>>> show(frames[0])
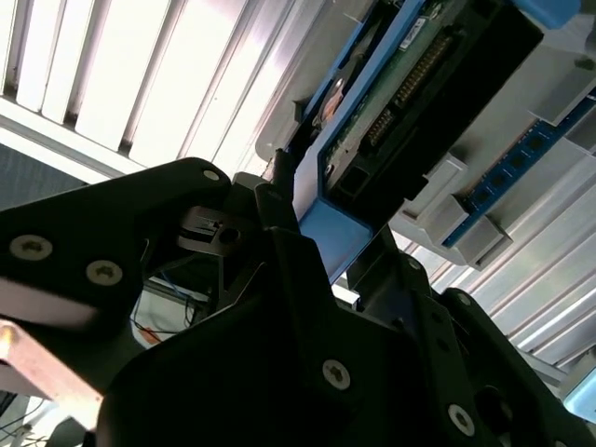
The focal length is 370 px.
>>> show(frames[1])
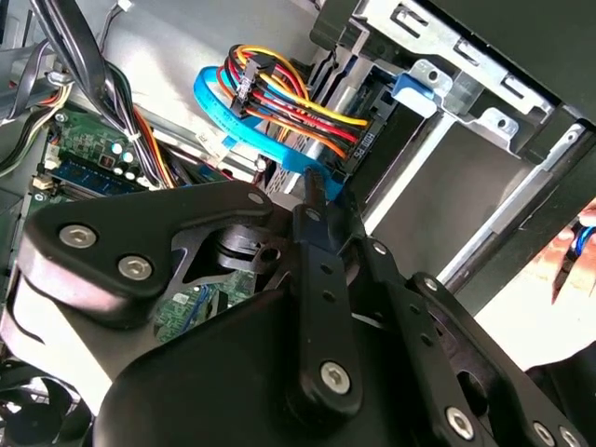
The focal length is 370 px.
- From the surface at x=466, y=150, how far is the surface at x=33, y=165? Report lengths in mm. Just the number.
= 318
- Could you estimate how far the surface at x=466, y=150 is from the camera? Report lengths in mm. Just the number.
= 216
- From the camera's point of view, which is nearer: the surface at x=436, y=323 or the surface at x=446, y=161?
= surface at x=436, y=323
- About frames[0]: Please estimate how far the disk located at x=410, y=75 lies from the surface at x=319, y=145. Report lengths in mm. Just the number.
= 53
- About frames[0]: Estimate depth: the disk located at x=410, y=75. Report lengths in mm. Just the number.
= 102
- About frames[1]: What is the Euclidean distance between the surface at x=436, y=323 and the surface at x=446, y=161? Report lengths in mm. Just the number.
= 149
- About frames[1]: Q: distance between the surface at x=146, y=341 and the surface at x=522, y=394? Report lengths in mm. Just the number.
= 87
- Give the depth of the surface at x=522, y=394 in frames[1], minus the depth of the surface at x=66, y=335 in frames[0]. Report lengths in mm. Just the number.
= 24
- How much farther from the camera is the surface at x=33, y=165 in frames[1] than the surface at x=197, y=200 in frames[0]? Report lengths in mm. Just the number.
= 188
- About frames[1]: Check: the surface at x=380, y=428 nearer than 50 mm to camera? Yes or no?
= no
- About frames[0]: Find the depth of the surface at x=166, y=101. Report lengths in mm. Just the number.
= 251
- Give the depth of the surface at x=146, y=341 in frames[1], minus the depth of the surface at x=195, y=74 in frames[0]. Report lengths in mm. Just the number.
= -169
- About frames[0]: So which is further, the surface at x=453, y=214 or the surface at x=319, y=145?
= surface at x=453, y=214
